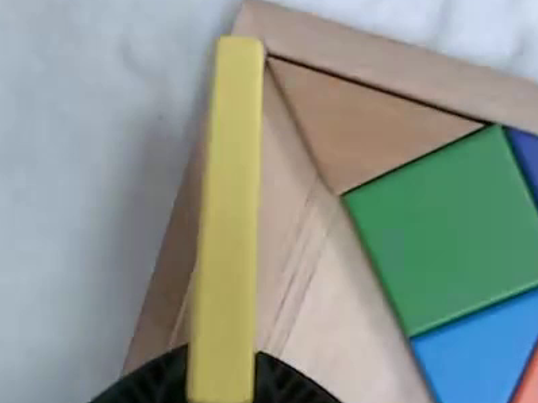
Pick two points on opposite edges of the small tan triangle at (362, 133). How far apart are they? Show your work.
True span ≈ 2.4 cm
Edge pixels: (343, 193), (376, 91)
Span in the image = √((376 - 343)² + (193 - 91)²) = 107 px
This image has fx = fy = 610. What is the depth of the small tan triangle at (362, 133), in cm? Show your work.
Depth = focal length × true span / span in the image = 610 × 2.4 / 107 = 13.7 cm
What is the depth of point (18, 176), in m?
0.17
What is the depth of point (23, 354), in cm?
17.3
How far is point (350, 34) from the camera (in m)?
0.14
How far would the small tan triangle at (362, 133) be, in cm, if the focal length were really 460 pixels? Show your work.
Depth = focal length × true span / span in the image = 460 × 2.4 / 107 = 10.3 cm
